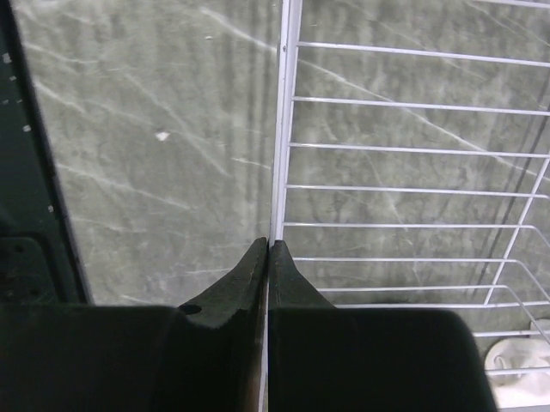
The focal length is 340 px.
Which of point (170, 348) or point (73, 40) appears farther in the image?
point (73, 40)

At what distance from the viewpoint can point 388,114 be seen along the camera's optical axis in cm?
24.0

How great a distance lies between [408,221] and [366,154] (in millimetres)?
75

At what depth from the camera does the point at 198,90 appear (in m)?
0.219

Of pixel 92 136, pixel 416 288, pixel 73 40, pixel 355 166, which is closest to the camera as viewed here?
pixel 73 40

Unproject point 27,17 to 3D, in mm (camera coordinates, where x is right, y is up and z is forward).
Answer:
(-145, 107, 191)

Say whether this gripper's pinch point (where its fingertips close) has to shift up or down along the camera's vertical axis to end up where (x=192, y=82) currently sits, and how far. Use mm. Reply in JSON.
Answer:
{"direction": "up", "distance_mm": 96}

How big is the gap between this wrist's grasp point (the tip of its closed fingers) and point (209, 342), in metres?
0.104

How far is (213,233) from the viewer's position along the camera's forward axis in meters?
0.268

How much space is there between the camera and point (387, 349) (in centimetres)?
3.1

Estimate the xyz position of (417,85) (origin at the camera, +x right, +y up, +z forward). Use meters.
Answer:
(0.094, 0.082, 0.233)

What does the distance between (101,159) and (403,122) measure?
215 millimetres

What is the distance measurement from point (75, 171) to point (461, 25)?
0.278 meters

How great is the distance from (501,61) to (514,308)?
0.838 feet

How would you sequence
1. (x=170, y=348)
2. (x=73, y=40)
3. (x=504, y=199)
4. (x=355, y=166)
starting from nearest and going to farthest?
(x=170, y=348) → (x=73, y=40) → (x=355, y=166) → (x=504, y=199)

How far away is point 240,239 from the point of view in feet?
0.896

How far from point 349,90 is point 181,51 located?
11.1 centimetres

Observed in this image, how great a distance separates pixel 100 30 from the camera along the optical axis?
0.649 ft

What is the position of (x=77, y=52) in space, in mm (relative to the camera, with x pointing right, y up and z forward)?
(-123, 91, 202)

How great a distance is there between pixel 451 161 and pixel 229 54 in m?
0.184

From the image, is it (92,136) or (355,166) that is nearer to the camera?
(92,136)

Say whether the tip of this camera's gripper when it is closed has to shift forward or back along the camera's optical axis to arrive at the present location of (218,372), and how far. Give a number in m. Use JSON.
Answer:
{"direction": "back", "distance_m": 0.095}

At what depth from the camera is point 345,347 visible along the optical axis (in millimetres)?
31

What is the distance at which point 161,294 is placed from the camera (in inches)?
11.37

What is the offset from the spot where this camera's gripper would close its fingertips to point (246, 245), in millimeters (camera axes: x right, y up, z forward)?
(-23, -15, 127)

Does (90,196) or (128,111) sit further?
(90,196)

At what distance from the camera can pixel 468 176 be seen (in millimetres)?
271
